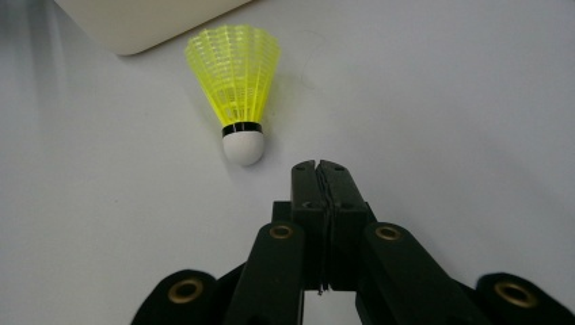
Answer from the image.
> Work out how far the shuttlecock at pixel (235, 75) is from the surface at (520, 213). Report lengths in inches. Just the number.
7.1
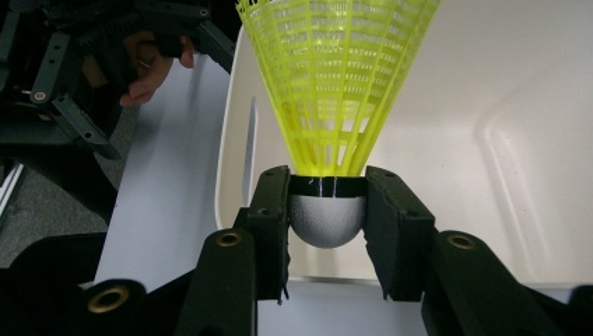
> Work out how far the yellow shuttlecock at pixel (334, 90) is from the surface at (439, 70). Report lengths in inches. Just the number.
9.1
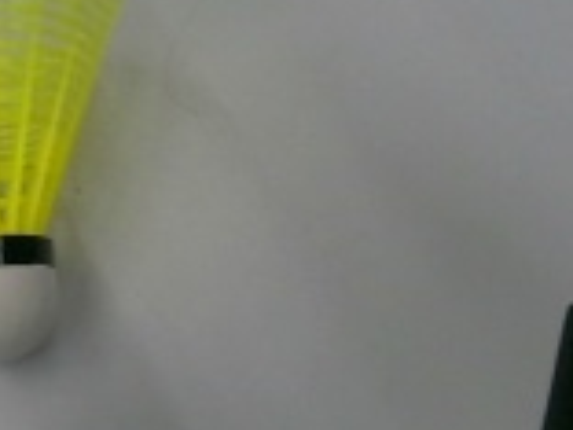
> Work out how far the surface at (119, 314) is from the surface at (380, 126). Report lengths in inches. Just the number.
3.1
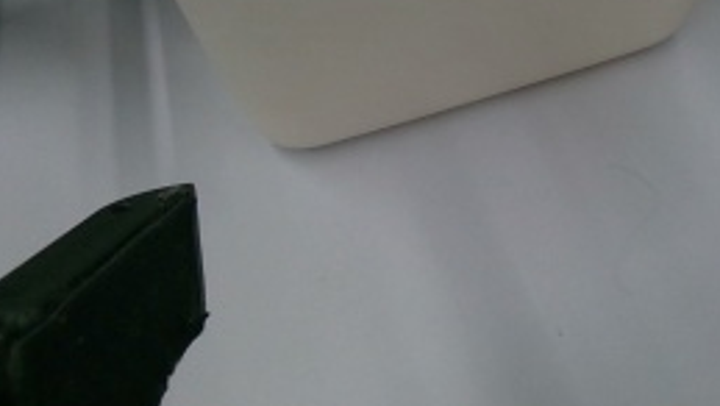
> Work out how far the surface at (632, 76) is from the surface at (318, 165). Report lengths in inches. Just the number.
6.8
